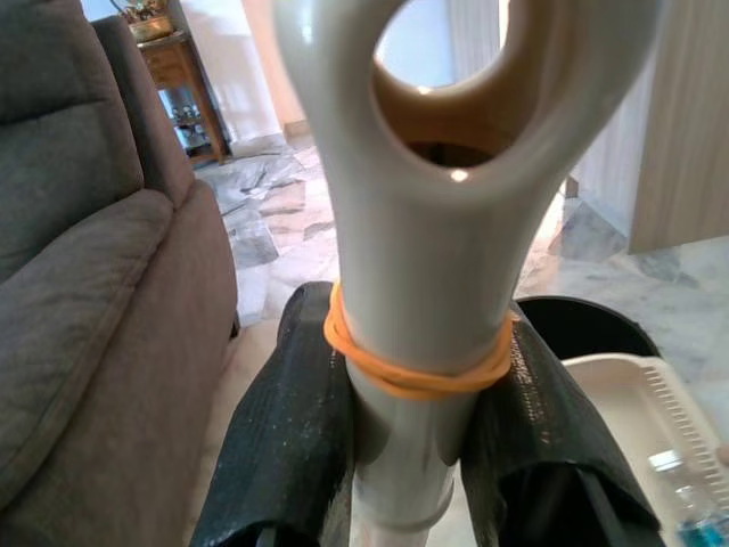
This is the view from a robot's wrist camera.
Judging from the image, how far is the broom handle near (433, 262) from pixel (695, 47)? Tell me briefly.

The estimated distance from pixel (695, 47) to the broom handle near (433, 262) is 130.7 cm.

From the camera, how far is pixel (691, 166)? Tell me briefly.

The range from the camera to pixel (691, 166) is 121.4 cm.

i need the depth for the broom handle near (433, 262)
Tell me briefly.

In this image, the depth of the broom handle near (433, 262) is roughly 6.7 cm.

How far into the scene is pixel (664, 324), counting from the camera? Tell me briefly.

In this image, the depth of pixel (664, 324) is roughly 111.5 cm.

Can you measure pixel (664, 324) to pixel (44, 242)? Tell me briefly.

The Euclidean distance from pixel (664, 324) to pixel (44, 242) measures 136.5 cm.

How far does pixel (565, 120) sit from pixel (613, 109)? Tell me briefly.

The distance of pixel (613, 109) from pixel (565, 120) is about 1.1 cm.

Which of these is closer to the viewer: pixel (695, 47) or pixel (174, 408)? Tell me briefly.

Of the two, pixel (695, 47) and pixel (174, 408), the one nearest the camera is pixel (174, 408).

